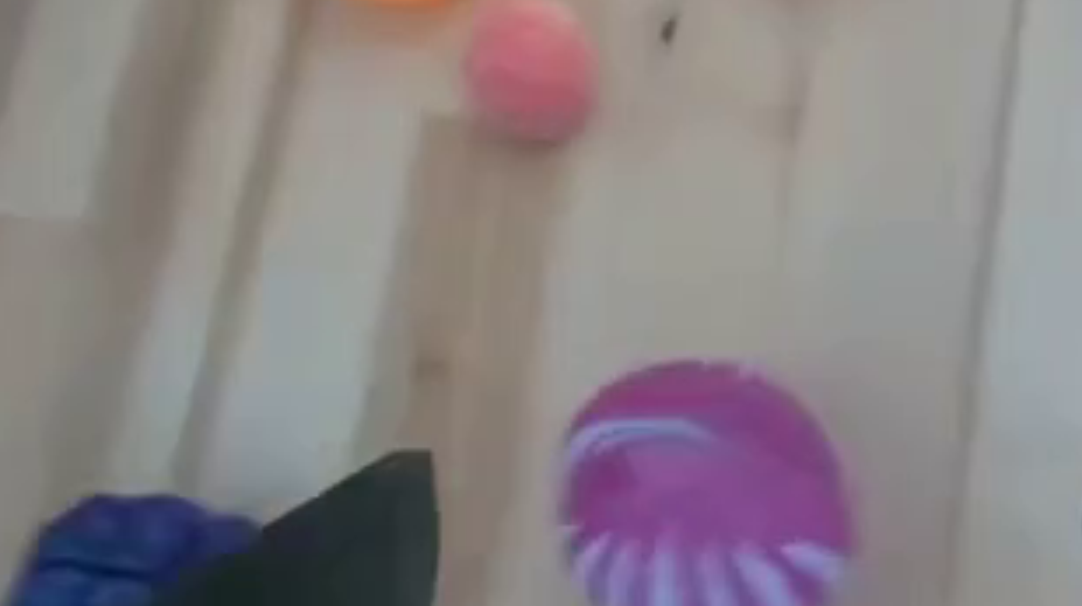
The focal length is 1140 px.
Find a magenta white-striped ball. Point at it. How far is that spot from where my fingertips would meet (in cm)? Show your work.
Where the fingertips would meet: at (771, 490), depth: about 10.9 cm
Magenta white-striped ball: at (709, 509), depth: about 19.0 cm
Forward = object depth - fingertip depth = 19.0 - 10.9 = 8.1 cm
Right of the fingertips: about -0.3 cm
Down from the fingertips: about 1.7 cm
Straight-line distance = sqrt(forward^2 + right^2 + down^2) = sqrt(8.1^2 + (-0.3)^2 + 1.7^2) = 8.3 cm
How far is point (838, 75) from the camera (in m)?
0.249
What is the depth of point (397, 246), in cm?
26.4
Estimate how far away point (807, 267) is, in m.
0.242
